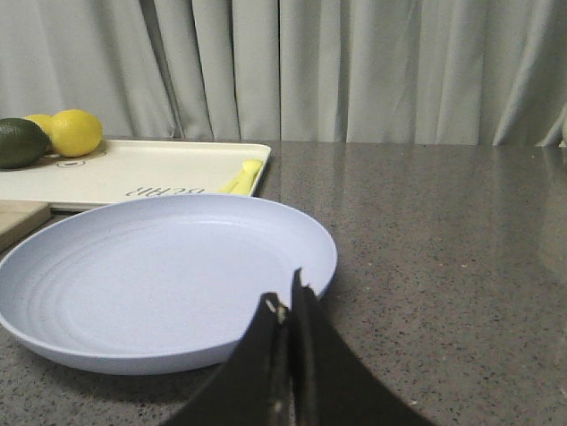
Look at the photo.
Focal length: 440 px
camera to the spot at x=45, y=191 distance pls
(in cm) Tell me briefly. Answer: Somewhere near 51.0 cm.
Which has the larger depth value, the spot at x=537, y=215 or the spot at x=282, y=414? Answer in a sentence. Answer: The farther one is the spot at x=537, y=215.
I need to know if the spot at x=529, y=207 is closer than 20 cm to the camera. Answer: nope
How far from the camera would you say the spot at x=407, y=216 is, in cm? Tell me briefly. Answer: Depth: 44.9 cm.
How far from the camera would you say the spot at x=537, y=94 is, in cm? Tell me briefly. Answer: Somewhere near 69.5 cm.
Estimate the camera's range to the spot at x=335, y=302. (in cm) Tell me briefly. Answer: Approximately 30.5 cm.
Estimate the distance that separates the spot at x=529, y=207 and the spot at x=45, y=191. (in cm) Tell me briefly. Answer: Roughly 53.7 cm.
